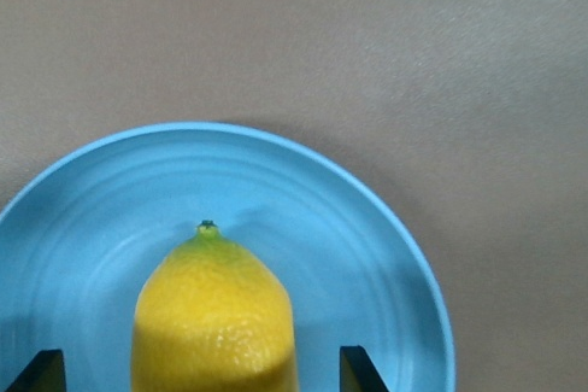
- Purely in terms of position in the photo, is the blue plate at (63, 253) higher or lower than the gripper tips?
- Higher.
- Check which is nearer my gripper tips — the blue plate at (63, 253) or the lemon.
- The lemon.
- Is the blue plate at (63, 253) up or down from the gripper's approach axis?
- Up.
